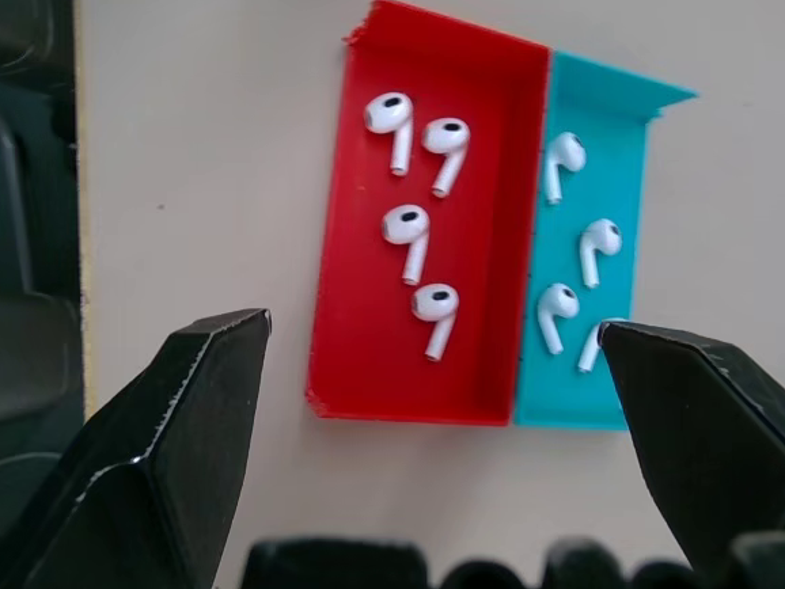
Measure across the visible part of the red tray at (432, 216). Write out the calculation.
Physical size: about 8.0 cm
Edge pixels: (329, 205), (531, 228)
Apparent size = sqrt((531 - 329)^2 + (228 - 205)^2) = 203 px
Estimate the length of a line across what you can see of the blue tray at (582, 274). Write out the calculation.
Physical size: about 15.0 cm
Edge pixels: (551, 425), (625, 72)
Apparent size = sqrt((625 - 551)^2 + (425 - 72)^2) = 361 px
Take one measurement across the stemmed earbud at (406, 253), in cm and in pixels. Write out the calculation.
Physical size: about 3.1 cm
Edge pixels: (406, 205), (406, 282)
Apparent size = 282 - 205 = 77 px
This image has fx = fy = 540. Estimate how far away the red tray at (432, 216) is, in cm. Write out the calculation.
Depth = focal length * physical size / apparent size = 540 * 8.0 / 203 = 21.3 cm
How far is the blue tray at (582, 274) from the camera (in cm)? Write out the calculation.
Depth = focal length * physical size / apparent size = 540 * 15.0 / 361 = 22.4 cm
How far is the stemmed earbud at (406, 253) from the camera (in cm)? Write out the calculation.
Depth = focal length * physical size / apparent size = 540 * 3.1 / 77 = 21.7 cm
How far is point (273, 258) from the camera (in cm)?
20.9
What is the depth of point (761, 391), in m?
0.07
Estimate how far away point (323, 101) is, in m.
0.21
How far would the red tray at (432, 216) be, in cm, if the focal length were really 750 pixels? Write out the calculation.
Depth = focal length * physical size / apparent size = 750 * 8.0 / 203 = 29.6 cm
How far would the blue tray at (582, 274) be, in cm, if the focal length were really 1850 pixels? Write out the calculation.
Depth = focal length * physical size / apparent size = 1850 * 15.0 / 361 = 76.9 cm
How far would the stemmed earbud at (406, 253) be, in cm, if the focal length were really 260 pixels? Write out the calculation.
Depth = focal length * physical size / apparent size = 260 * 3.1 / 77 = 10.5 cm
